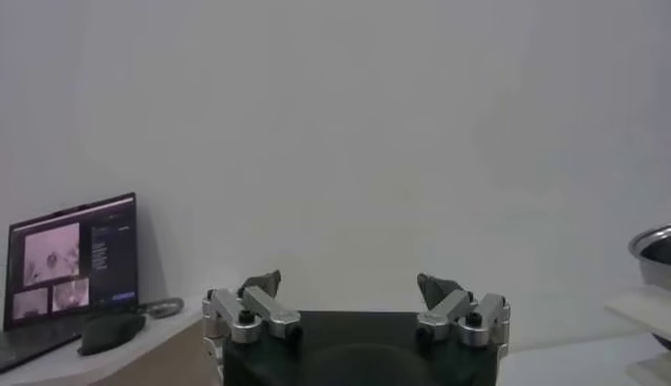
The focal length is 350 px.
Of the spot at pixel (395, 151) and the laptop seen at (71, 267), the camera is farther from the laptop seen at (71, 267).
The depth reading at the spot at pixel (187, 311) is 0.600m.
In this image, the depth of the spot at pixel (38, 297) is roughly 0.767m.
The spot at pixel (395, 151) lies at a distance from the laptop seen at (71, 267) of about 0.748m.
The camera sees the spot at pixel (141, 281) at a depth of 0.766m.
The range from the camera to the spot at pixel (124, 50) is 0.775m.
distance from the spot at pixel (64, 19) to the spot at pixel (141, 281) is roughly 0.644m
